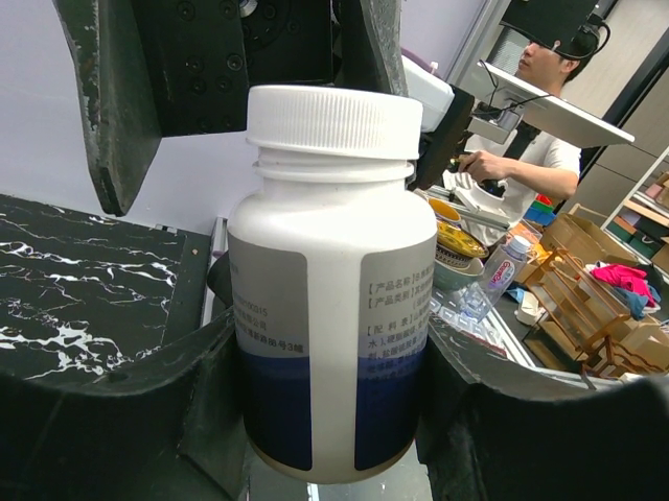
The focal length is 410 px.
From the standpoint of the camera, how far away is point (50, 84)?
56.6 cm

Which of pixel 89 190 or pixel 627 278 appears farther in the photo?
pixel 627 278

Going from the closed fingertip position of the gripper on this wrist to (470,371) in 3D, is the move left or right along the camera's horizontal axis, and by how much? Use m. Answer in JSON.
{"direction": "right", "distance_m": 0.029}

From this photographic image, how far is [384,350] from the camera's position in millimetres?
92

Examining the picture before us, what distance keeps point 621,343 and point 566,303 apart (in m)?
0.38

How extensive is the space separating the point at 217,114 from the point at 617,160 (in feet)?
14.48

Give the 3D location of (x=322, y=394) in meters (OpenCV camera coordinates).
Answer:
(-0.003, 0.031, 0.089)

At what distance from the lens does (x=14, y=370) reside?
38.2 cm

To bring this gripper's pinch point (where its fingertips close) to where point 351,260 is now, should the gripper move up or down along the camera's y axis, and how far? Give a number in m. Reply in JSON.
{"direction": "up", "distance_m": 0.018}

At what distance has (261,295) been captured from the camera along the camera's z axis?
0.283ft

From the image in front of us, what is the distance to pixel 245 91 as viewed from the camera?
0.16 m

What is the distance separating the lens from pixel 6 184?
1.945 ft

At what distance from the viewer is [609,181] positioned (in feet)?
12.18

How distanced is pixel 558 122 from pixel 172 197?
2.570ft

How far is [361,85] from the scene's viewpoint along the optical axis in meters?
0.13

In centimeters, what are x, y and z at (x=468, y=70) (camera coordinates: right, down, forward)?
(21.5, -29.8, 65.5)

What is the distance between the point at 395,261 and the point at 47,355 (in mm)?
455

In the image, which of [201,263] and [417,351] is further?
[201,263]

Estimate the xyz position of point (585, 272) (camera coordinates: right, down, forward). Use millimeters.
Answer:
(1459, 109, 2359)

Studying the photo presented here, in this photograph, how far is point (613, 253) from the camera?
283.5 centimetres

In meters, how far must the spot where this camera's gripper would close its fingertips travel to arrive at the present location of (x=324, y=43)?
0.11

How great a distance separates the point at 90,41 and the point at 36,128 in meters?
0.63

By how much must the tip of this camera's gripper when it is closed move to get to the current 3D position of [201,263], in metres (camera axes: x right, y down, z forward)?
(-0.209, -0.005, 0.488)

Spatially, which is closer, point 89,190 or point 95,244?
point 95,244

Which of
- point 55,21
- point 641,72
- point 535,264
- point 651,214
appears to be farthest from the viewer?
point 641,72

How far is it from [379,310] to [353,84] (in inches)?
3.51

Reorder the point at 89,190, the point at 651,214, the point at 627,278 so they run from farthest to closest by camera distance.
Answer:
the point at 651,214
the point at 627,278
the point at 89,190
